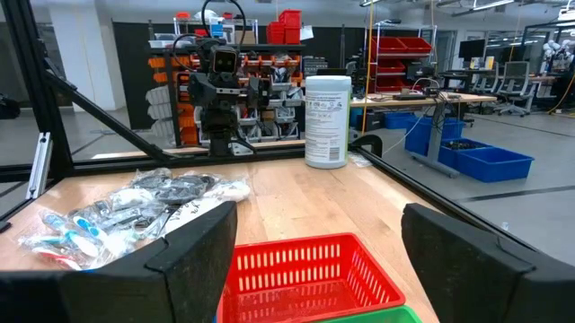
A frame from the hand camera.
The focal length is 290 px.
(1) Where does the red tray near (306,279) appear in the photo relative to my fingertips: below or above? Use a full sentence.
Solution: The red tray near (306,279) appears below the fingertips in the photo.
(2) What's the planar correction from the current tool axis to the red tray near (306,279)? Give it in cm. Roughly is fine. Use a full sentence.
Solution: The alignment correction needed for the red tray near (306,279) in gripper coordinates is 1 centimetre to the right and 18 centimetres down.
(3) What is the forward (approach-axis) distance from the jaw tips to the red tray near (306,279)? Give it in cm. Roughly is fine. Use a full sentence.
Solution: Moving straight along its axis, the tool tip reaches the level of the red tray near (306,279) after 17 centimetres.
